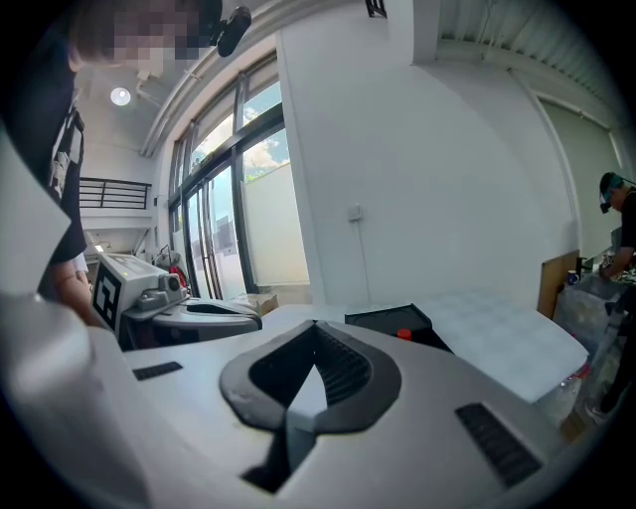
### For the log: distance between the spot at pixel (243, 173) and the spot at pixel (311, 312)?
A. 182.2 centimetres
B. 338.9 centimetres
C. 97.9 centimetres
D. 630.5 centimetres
A.

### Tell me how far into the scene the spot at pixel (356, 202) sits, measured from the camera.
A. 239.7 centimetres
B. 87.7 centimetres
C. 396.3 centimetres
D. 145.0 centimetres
B.

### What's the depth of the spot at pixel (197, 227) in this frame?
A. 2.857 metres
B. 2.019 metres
B.

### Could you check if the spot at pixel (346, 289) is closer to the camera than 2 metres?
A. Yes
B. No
A.

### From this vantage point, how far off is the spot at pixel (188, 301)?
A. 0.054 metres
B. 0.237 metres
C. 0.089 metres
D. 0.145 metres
D.

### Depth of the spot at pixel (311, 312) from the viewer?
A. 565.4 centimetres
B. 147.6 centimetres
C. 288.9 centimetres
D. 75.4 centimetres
D.

